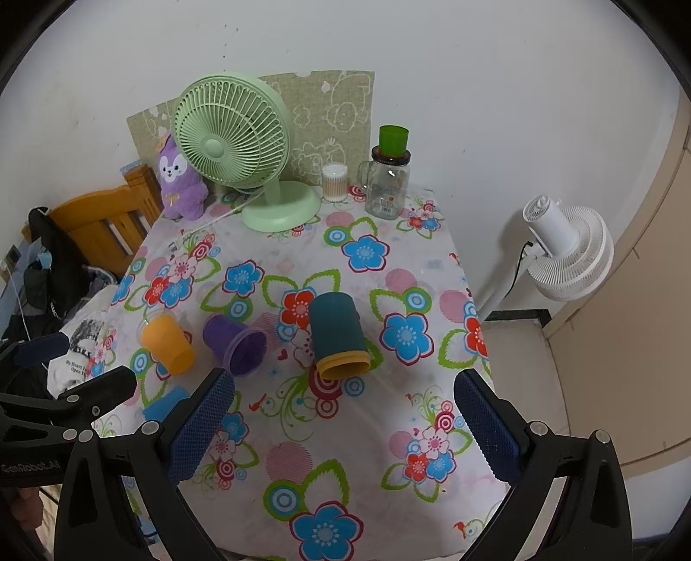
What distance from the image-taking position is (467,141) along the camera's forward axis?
49.8 cm

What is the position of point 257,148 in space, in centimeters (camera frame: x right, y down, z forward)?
(-12.1, -20.7, 31.9)

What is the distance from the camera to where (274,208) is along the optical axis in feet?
1.697

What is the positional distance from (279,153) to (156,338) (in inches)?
12.60

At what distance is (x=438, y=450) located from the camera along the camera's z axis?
27.9cm

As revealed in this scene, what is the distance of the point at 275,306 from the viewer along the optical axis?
0.403m

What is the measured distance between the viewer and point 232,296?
417mm

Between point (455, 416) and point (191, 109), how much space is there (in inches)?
22.36

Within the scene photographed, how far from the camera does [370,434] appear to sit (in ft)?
0.969

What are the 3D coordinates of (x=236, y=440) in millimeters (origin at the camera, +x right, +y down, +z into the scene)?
(-138, 187, 286)

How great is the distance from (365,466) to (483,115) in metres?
0.696

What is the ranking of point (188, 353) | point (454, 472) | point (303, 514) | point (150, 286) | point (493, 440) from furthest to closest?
point (150, 286) > point (188, 353) > point (454, 472) > point (303, 514) > point (493, 440)

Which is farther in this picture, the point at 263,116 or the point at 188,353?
the point at 188,353

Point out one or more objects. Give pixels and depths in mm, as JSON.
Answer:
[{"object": "white floor fan", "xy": [565, 250], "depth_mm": 486}]

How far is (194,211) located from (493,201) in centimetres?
77.9

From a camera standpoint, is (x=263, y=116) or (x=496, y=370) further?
(x=496, y=370)

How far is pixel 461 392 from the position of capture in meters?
0.099

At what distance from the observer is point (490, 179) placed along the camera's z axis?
0.574 m
